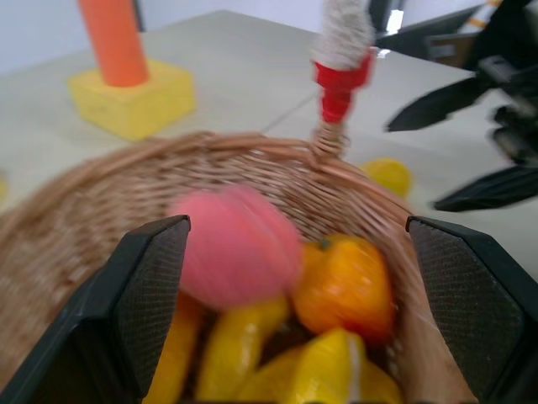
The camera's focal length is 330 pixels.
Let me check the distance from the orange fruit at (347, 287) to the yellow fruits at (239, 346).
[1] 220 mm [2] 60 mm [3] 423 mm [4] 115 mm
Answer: 2
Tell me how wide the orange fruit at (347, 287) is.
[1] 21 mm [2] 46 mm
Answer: 2
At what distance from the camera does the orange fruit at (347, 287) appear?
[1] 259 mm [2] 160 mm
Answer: 2
